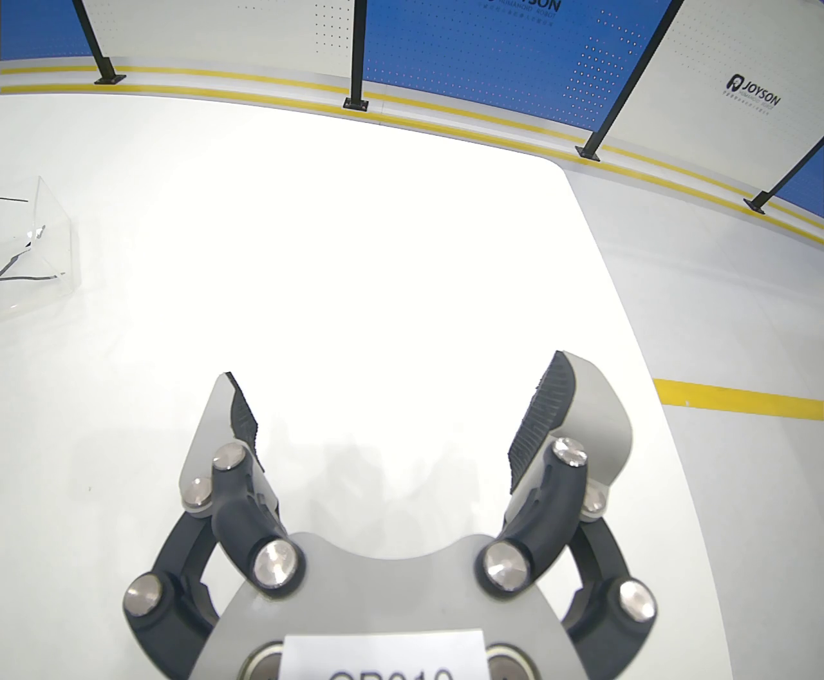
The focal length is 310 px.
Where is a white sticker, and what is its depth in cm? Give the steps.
Position in the image: (384, 653)
Endpoints: (281, 654), (486, 654)
Apparent size = 486 - 281 = 205 px
Actual size: about 3.3 cm
Distance from the camera = focal length * actual size / apparent size = 310 * 3.3 / 205 = 5.0 cm
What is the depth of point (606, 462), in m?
0.08
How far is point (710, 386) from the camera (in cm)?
103.5
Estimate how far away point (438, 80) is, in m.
1.40
